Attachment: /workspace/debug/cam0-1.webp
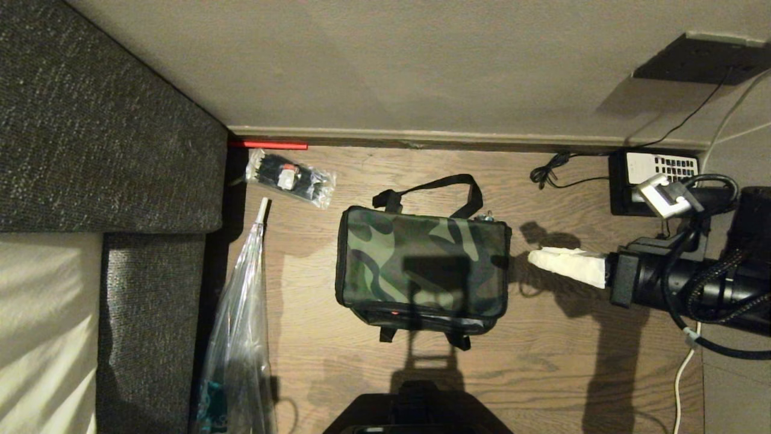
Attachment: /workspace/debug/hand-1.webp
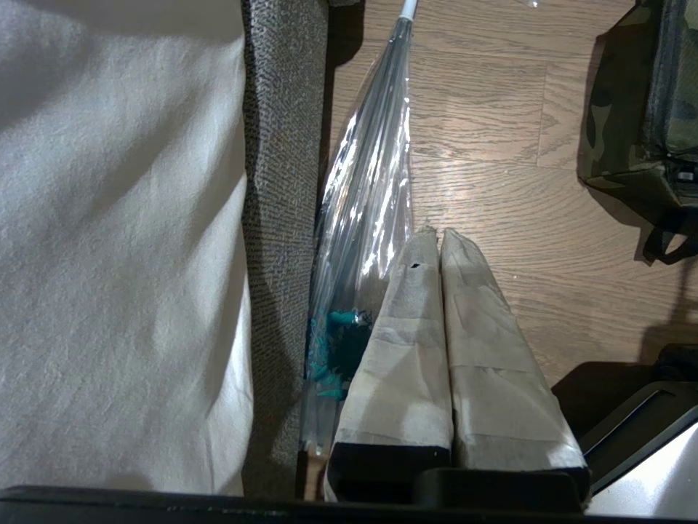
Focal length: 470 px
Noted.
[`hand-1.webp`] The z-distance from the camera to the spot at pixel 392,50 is 0.585m.
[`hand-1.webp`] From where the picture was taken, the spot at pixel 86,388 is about 0.163m away.
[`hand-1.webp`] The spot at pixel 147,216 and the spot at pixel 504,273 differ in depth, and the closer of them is the spot at pixel 147,216.
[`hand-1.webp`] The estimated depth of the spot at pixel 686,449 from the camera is 0.332m.
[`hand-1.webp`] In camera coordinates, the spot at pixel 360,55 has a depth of 0.602m.
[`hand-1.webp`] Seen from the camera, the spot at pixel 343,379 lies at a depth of 0.526m.
